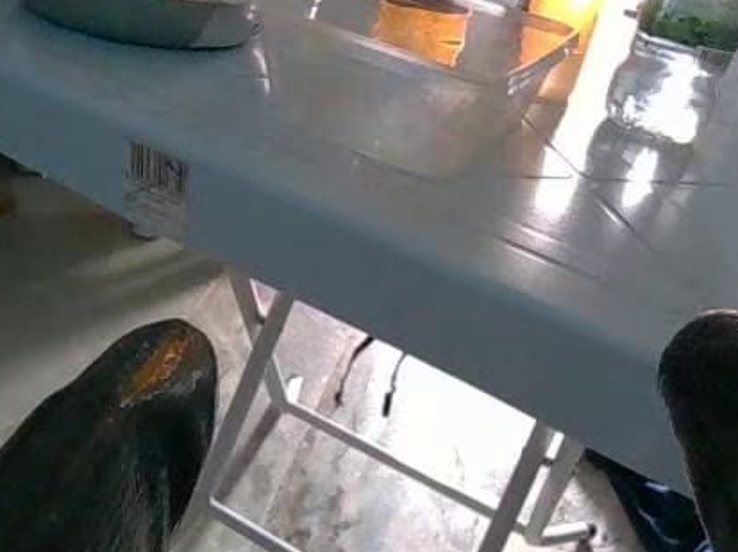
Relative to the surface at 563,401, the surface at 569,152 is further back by 12.8 centimetres.
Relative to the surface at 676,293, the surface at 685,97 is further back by 16.2 centimetres.
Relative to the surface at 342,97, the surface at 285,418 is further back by 84.0 centimetres.
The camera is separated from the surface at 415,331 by 25.4 centimetres.
